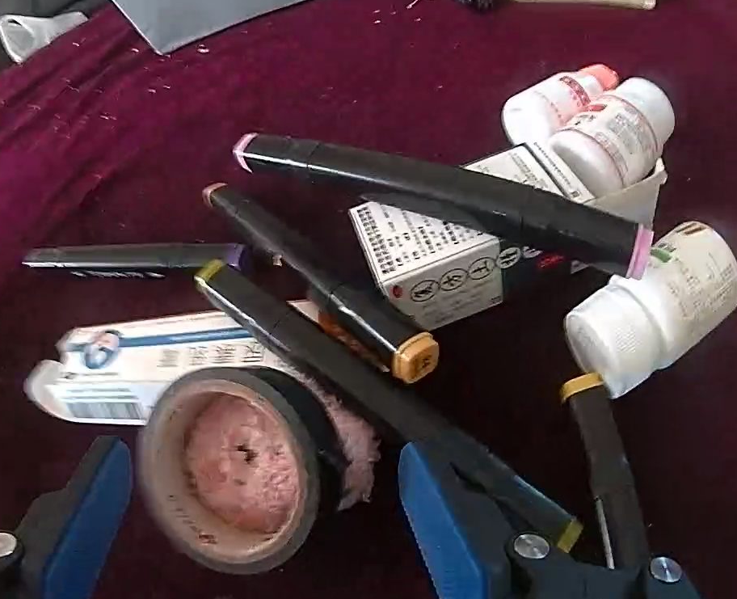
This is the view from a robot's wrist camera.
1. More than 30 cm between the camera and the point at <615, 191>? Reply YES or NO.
NO.
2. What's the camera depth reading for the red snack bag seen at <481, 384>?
I can't see the red snack bag here.
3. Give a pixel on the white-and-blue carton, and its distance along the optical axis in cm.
<140, 373>, 17 cm
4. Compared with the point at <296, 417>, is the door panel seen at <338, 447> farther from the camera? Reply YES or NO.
The camera can't see the door panel from here.
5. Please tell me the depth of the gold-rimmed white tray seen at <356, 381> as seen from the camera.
I can't tell, because I don't see any gold-rimmed white tray.
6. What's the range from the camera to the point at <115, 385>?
About 16 cm.
